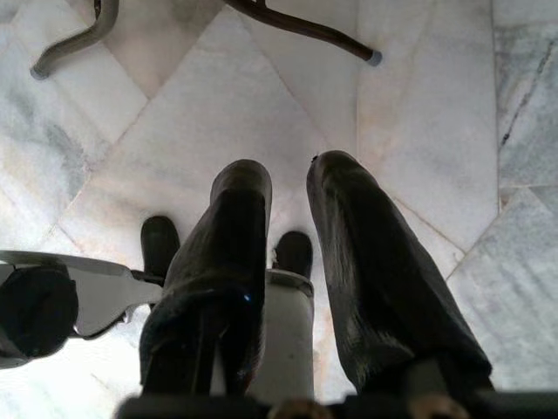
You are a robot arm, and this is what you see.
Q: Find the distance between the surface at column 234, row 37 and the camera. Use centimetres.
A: 65.0 centimetres
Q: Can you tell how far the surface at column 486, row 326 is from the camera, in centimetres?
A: 64.2 centimetres
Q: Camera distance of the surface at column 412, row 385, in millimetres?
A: 72 millimetres
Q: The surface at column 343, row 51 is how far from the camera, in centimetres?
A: 64.1 centimetres
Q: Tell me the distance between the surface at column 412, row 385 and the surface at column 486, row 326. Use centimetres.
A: 69.9 centimetres
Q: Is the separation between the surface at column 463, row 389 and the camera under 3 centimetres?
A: No
